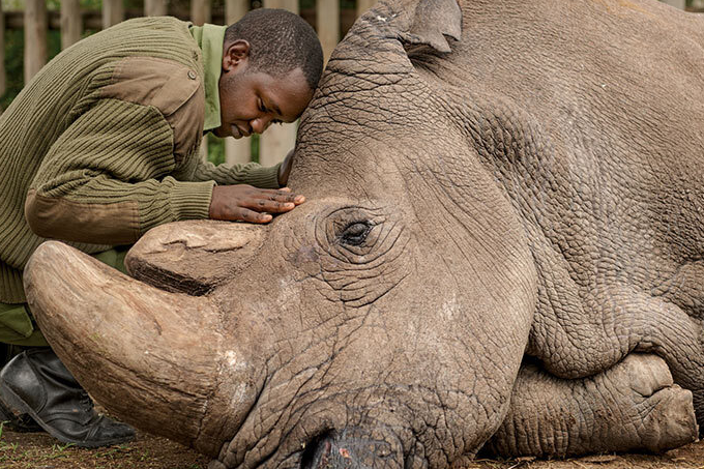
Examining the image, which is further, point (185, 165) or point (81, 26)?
point (81, 26)

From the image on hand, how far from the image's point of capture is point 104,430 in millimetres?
3906

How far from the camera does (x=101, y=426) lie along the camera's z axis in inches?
155

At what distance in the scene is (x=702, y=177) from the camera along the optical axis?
3587mm

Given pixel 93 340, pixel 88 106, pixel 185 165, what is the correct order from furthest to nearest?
1. pixel 185 165
2. pixel 88 106
3. pixel 93 340

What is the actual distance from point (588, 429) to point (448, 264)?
72 centimetres

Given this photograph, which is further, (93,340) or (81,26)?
(81,26)

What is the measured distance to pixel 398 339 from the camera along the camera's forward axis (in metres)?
2.93

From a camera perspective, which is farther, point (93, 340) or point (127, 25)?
point (127, 25)

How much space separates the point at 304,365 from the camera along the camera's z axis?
2.88m

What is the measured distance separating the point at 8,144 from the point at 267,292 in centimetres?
122

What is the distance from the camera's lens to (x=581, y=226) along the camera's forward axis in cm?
346

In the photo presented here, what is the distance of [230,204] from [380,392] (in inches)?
28.4

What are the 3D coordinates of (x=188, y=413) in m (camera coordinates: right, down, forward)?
(-0.40, 0.44, 2.83)

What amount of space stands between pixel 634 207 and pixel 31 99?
1.93 metres

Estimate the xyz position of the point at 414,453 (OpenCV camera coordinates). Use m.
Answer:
(0.16, 0.56, 2.89)

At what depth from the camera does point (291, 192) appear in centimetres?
330

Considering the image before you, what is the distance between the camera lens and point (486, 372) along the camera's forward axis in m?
3.00

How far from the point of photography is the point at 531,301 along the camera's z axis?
3.22 meters

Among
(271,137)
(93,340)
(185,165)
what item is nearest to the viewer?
(93,340)

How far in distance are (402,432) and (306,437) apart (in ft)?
0.78

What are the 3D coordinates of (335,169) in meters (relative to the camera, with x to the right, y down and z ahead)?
(-0.05, -0.19, 3.31)

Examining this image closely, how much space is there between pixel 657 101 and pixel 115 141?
5.65 ft
